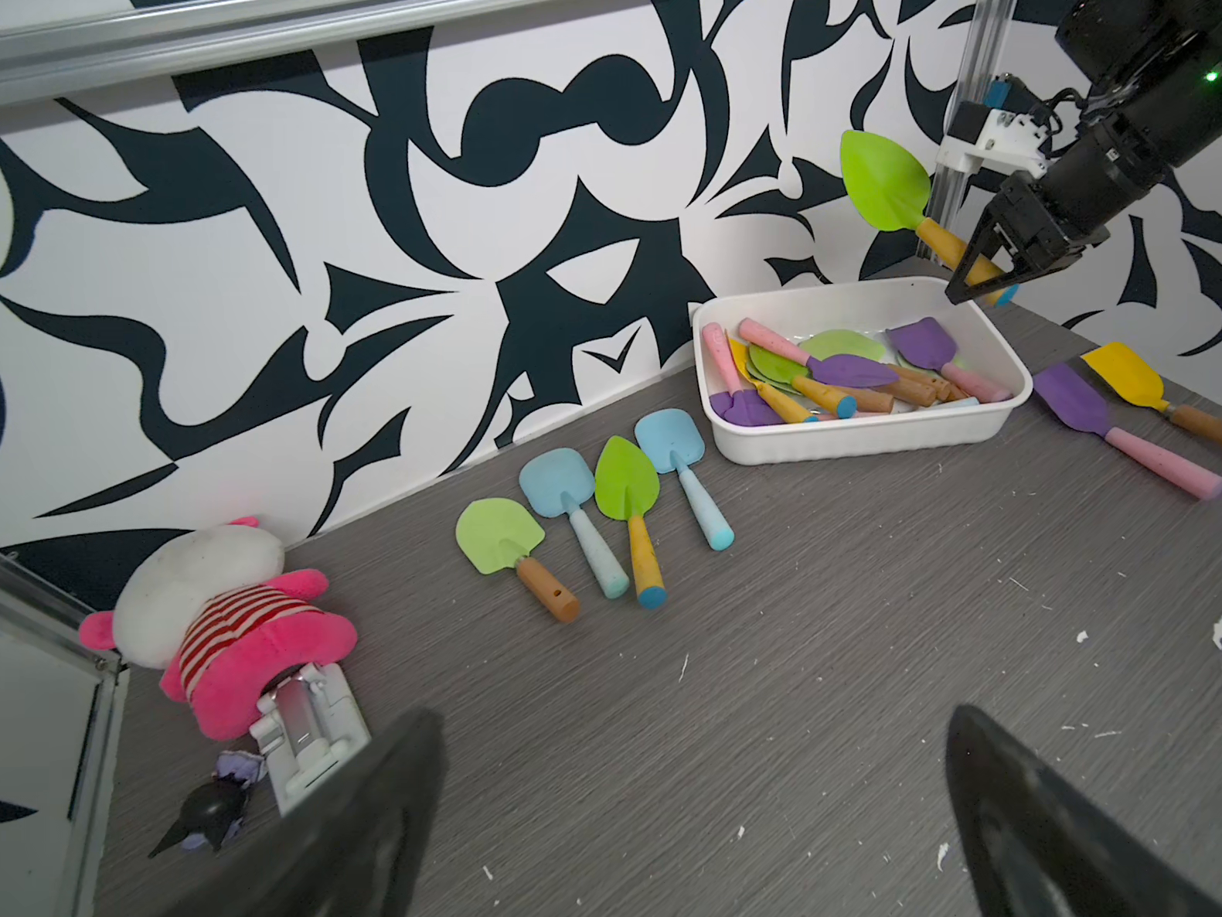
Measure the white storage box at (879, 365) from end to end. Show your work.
Actual size ≈ 35.6 cm
Endpoints: (698, 385), (1013, 352)
Size in the image = √((1013 − 698)² + (385 − 352)²) = 317 px
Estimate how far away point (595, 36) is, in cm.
48.1
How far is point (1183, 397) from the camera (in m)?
0.610
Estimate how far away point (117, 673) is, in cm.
49.2
